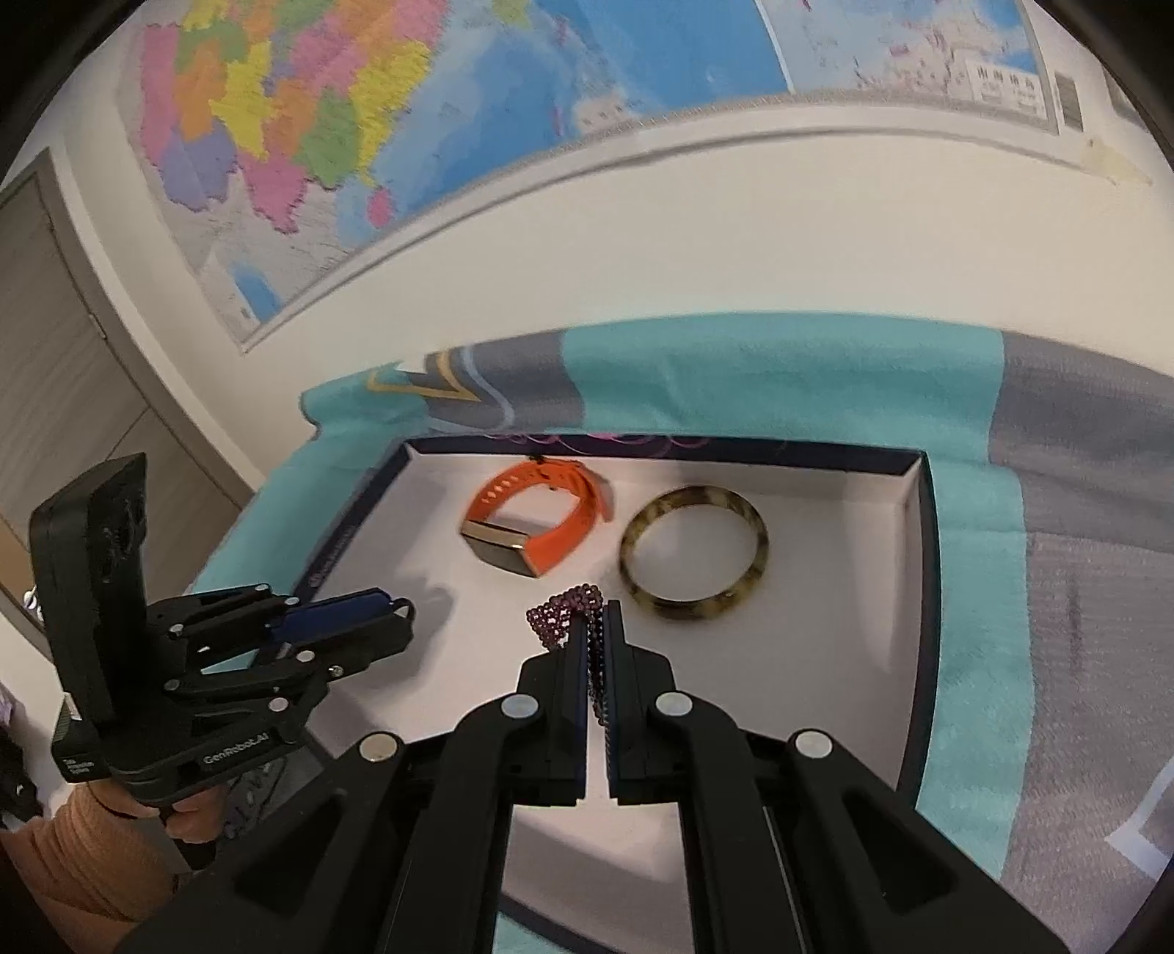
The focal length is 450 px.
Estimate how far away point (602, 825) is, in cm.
12.3
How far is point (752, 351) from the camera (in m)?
0.212
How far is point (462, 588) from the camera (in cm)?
21.5
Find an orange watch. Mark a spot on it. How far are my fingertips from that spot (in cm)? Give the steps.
Where the fingertips would meet: at (593, 632), depth ≈ 12.9 cm
Orange watch: at (515, 551), depth ≈ 18.9 cm
Ahead = object depth − fingertip depth = 18.9 − 12.9 = 6.0 cm
Right of the fingertips ≈ -3.3 cm
Down from the fingertips ≈ -1.8 cm
Total distance = √(ahead² + right² + down²) = √(6.0² + (-3.3)² + (-1.8)²) = 7.1 cm
